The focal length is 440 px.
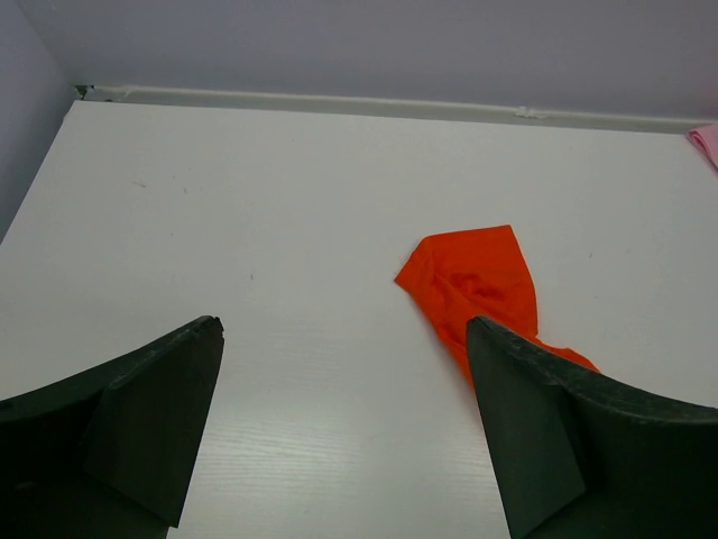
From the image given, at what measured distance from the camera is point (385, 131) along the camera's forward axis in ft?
1.819

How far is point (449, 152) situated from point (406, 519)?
402 millimetres

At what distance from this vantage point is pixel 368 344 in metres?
0.422

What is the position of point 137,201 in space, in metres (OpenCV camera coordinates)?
(-0.257, -0.085, 0.499)

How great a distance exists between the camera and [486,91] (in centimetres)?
57.1

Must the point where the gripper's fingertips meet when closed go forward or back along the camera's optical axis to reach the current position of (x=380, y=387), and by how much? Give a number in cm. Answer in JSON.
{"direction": "forward", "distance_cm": 25.3}

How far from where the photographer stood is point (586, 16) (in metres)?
0.477

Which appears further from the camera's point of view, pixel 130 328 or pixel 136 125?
pixel 136 125

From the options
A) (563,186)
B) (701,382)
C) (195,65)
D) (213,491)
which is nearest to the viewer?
(213,491)

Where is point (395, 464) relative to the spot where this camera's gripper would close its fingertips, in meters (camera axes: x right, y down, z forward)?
(0.034, 0.144, 0.223)

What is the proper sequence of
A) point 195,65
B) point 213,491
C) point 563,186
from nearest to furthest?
point 213,491
point 563,186
point 195,65

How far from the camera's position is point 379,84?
0.574m

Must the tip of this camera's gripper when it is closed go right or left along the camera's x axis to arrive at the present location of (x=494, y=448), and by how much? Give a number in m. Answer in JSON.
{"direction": "right", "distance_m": 0.043}

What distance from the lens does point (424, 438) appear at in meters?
0.382

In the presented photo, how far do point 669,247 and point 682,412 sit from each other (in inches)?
19.95

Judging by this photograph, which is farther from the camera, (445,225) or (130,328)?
(445,225)

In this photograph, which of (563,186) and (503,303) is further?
(563,186)

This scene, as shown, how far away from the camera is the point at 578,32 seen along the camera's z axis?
0.493 meters

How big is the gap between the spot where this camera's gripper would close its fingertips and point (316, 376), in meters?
0.271

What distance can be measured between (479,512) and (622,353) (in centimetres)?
20.7

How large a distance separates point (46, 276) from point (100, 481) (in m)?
0.467

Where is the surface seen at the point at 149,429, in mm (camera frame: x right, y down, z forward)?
(-49, 35, 100)

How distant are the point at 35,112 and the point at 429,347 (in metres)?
0.566

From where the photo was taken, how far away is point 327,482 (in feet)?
1.198

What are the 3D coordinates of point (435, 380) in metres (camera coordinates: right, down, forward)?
(0.068, 0.096, 0.407)

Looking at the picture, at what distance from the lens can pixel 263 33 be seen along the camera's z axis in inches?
20.50

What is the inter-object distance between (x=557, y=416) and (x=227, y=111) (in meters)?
0.583
